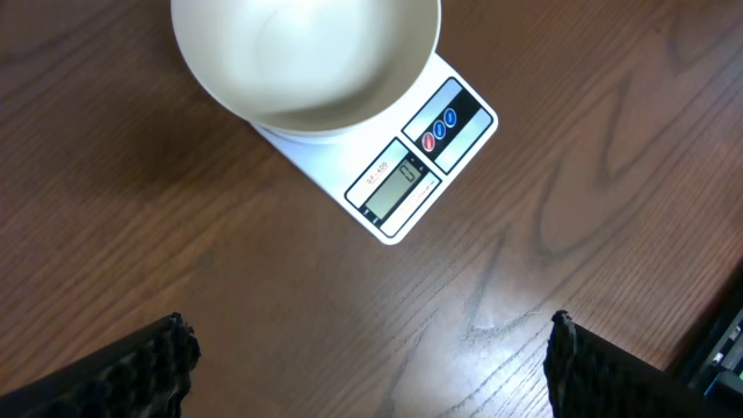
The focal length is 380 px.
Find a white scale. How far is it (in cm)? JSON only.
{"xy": [386, 167], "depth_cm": 31.6}
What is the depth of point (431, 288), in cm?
33.1
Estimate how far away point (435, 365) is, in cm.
32.7
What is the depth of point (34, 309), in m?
0.30
